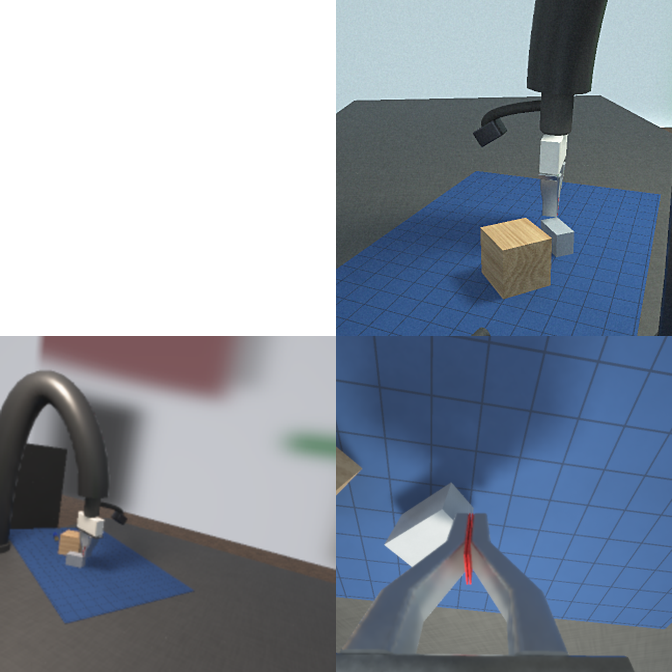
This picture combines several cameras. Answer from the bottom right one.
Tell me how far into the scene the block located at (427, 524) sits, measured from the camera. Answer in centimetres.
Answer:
12.1
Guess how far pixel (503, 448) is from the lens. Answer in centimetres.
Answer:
13.2
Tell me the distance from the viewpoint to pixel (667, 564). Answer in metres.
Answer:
0.193
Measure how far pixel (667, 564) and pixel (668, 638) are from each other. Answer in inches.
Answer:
5.1
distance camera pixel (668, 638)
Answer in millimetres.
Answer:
263
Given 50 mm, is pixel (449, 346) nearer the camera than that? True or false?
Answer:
false
